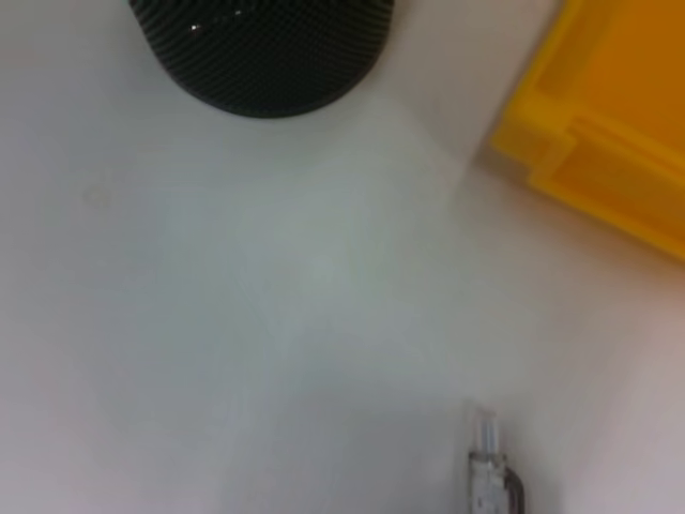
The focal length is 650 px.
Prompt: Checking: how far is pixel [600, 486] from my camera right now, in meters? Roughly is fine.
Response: 0.19 meters

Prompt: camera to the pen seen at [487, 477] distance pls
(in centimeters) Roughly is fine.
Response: 18 centimeters

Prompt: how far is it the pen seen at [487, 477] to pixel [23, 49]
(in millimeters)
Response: 187 millimeters

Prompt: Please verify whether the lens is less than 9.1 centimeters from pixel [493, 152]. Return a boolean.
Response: False

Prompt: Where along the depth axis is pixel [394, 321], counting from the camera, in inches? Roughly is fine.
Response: 8 inches

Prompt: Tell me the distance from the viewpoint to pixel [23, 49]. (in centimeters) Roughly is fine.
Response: 20 centimeters

